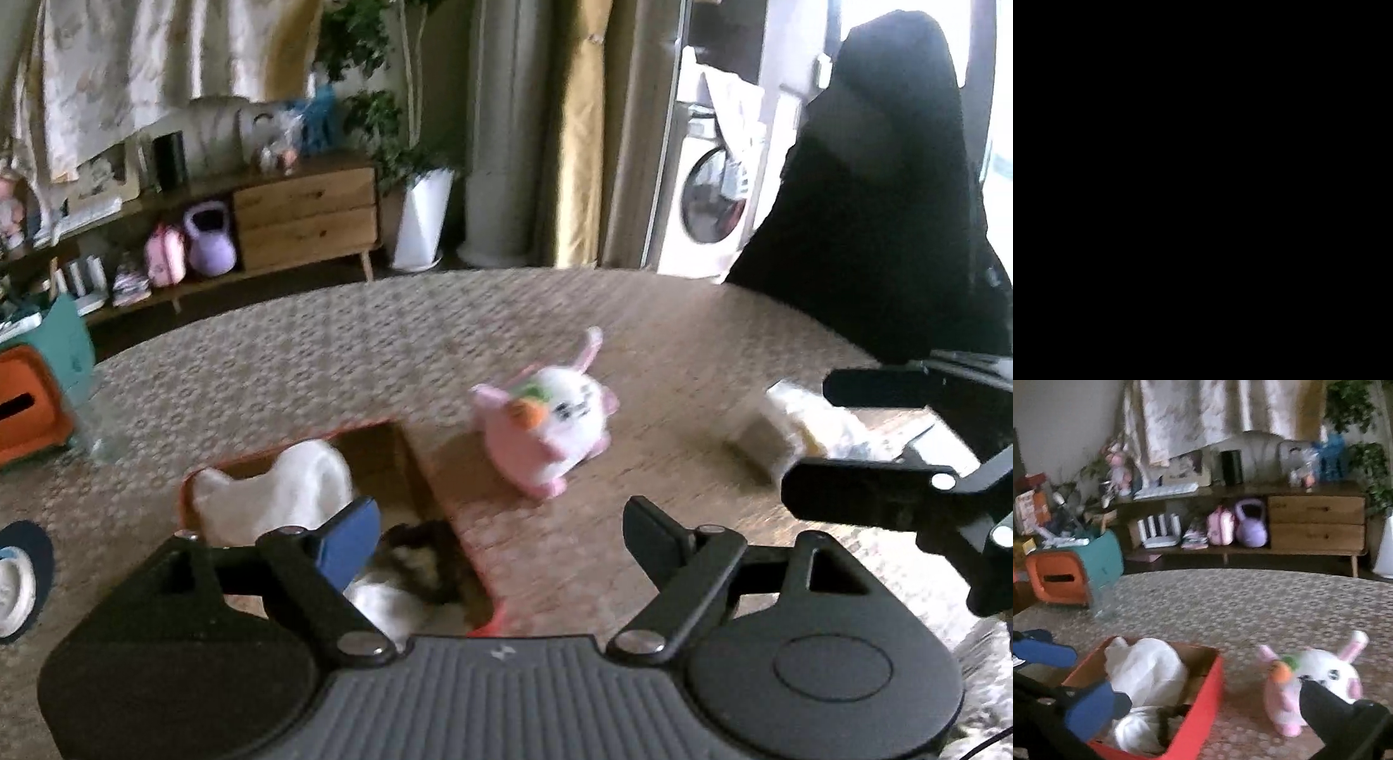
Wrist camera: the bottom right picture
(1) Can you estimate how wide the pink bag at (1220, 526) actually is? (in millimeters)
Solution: Around 148 millimeters across.
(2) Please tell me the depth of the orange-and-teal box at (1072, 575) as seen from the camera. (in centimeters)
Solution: Estimated at 65.5 centimeters.
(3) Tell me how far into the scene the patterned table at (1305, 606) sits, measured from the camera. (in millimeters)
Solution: The patterned table at (1305, 606) sits about 598 millimeters away.
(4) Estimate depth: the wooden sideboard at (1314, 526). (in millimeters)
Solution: It's roughly 1591 millimeters from the lens.
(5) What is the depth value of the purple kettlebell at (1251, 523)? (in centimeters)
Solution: 170.1 centimeters.
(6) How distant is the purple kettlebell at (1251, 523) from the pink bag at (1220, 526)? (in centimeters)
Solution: Looks like 17.4 centimeters.
